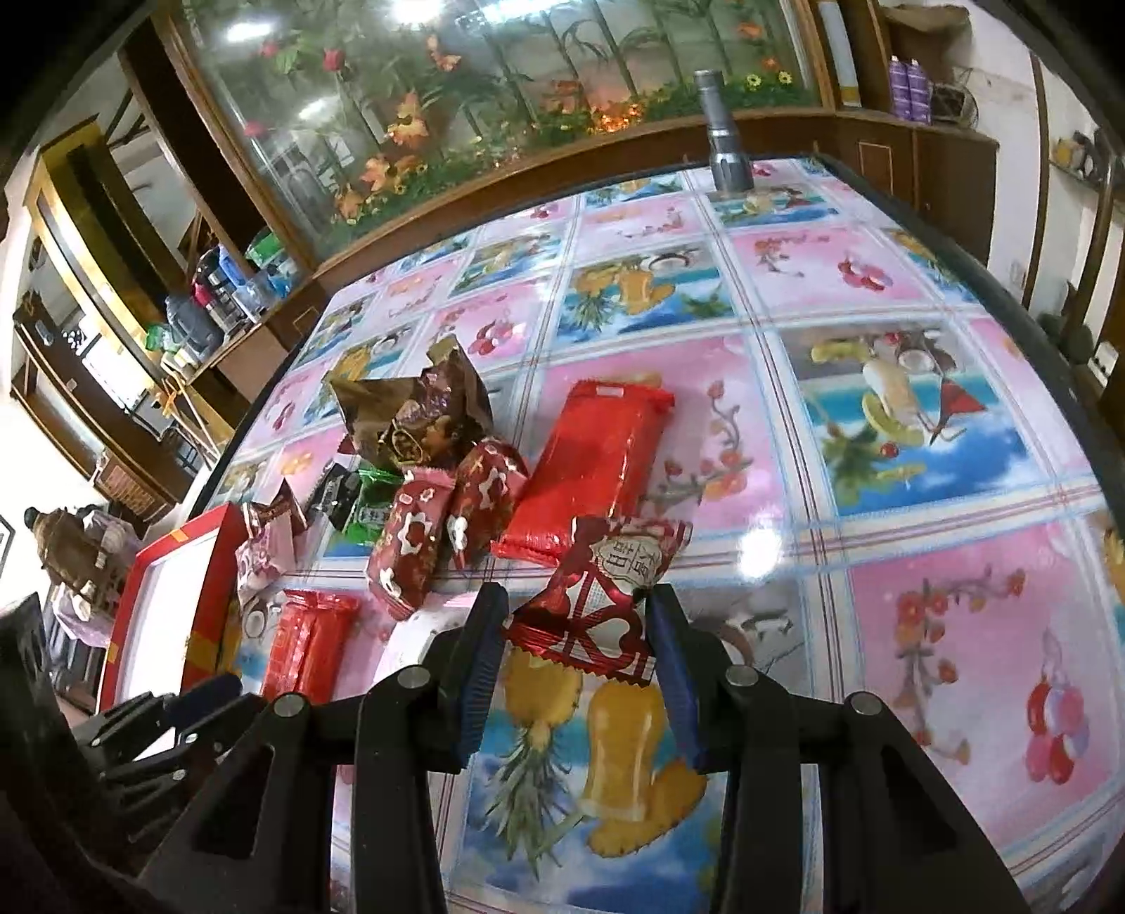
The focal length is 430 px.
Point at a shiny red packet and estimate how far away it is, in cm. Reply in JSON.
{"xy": [400, 566], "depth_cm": 18.5}
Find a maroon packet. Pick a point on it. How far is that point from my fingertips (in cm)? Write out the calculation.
Where the fingertips would meet: at (577, 602), depth ~ 12.9 cm
Maroon packet: at (493, 471), depth ~ 19.7 cm
Forward = object depth - fingertip depth = 19.7 - 12.9 = 6.8 cm
Right of the fingertips ~ -3.8 cm
Down from the fingertips ~ -4.2 cm
Distance = sqrt(forward**2 + right**2 + down**2) = sqrt(6.8**2 + (-3.8)**2 + (-4.2)**2) = 8.8 cm
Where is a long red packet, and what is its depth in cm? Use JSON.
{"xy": [595, 465], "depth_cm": 19.2}
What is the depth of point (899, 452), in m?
0.16
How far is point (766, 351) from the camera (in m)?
0.22
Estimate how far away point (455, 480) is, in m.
0.20
